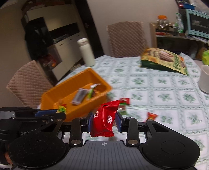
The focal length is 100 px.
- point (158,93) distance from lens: 12.2 inches
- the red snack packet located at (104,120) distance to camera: 4.9 inches
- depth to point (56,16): 68.4 inches
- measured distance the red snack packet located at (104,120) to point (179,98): 11.4 inches
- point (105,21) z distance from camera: 43.4 inches
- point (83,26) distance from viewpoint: 105.4 inches
